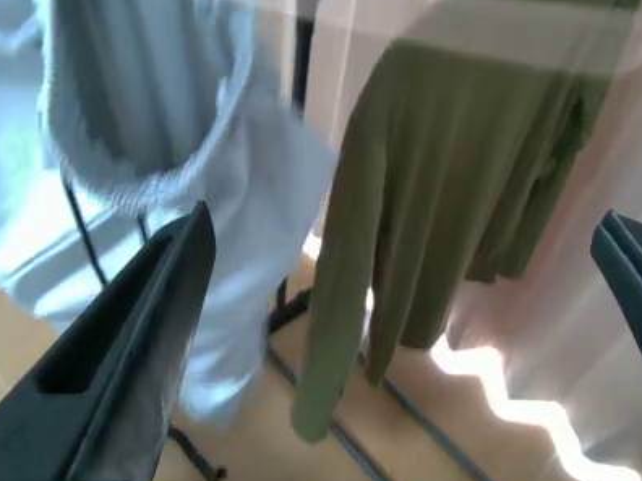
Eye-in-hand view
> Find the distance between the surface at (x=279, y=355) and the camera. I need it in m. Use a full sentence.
The depth of the surface at (x=279, y=355) is 1.197m.
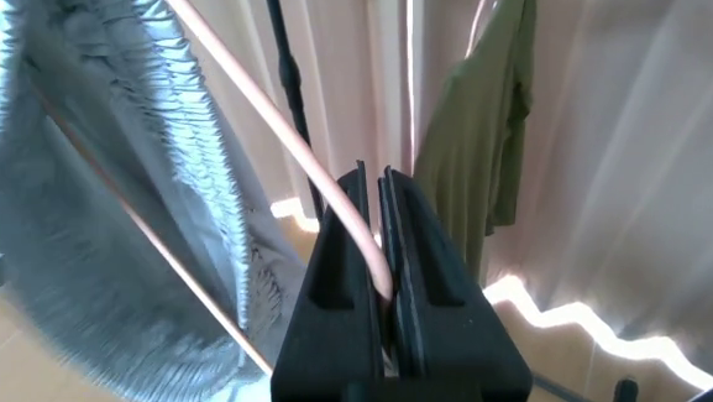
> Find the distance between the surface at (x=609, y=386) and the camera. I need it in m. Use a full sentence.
The depth of the surface at (x=609, y=386) is 0.991m.
